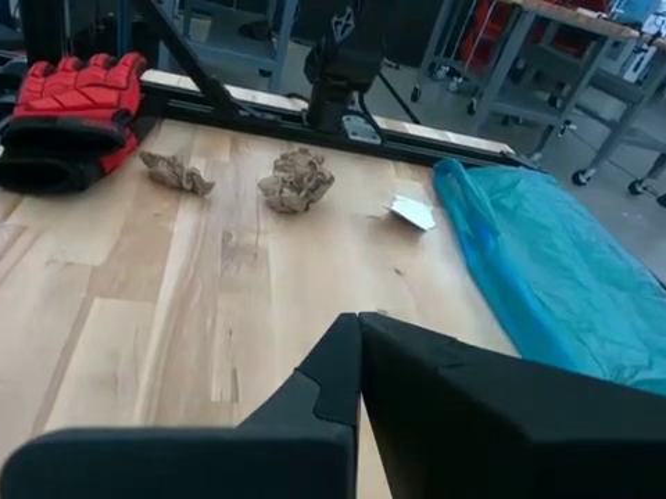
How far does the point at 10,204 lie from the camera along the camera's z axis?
370 mm

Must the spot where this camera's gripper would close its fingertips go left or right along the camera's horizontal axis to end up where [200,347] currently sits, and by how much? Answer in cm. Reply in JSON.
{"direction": "left", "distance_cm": 9.9}

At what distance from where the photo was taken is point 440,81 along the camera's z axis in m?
4.33

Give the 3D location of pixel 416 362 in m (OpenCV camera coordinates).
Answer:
(0.013, 0.018, 0.070)

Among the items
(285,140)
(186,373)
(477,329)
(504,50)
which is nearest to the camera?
(186,373)

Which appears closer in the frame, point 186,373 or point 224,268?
point 186,373

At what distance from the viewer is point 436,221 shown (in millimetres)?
559

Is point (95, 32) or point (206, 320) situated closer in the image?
point (206, 320)

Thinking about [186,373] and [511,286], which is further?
[511,286]

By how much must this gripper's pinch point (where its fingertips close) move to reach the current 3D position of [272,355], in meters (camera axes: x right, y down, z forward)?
(-0.050, 0.058, 0.215)

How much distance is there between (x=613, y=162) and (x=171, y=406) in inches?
175.98

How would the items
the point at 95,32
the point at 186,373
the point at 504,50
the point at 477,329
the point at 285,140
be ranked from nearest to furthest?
1. the point at 186,373
2. the point at 477,329
3. the point at 285,140
4. the point at 95,32
5. the point at 504,50

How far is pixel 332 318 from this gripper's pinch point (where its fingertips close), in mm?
268

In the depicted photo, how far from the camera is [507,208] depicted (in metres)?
0.56

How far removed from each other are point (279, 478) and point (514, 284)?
1.413ft

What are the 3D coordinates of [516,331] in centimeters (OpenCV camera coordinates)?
(16.4, 7.4, 40.8)

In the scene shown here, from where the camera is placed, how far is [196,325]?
326 millimetres

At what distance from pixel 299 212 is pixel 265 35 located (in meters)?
2.81

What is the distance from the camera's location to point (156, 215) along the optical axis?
417 mm

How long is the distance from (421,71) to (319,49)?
4.03 meters

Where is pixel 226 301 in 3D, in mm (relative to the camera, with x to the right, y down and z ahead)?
(-85, 41, 355)

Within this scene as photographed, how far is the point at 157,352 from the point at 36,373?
7.1 cm

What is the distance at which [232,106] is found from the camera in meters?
0.60

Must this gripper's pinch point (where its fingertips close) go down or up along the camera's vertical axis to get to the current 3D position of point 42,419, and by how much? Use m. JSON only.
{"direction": "down", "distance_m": 0.075}

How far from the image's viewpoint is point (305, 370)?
0.08m

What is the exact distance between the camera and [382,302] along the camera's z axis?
1.339 ft

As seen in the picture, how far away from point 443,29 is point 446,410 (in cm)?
466.7
